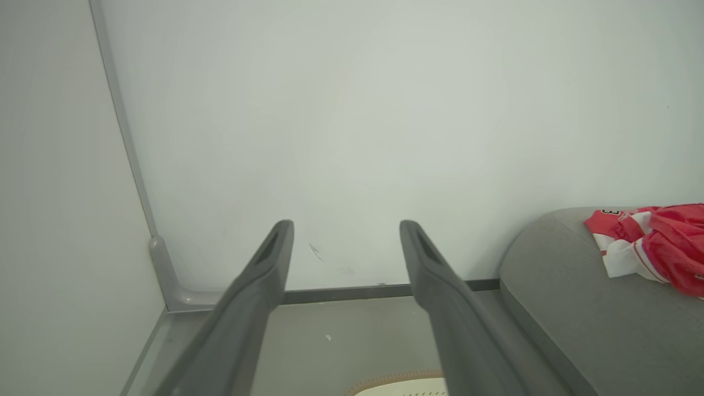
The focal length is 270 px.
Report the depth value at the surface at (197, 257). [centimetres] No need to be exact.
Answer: Approximately 60 centimetres.
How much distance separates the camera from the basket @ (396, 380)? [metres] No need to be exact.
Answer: Its depth is about 0.42 metres.
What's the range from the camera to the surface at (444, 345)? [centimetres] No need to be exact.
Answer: The camera is 7 centimetres from the surface at (444, 345).
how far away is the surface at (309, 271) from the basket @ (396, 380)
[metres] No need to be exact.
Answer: My estimate is 0.33 metres.
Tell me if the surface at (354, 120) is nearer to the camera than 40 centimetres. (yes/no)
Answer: No
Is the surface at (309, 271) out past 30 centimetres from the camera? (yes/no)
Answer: Yes
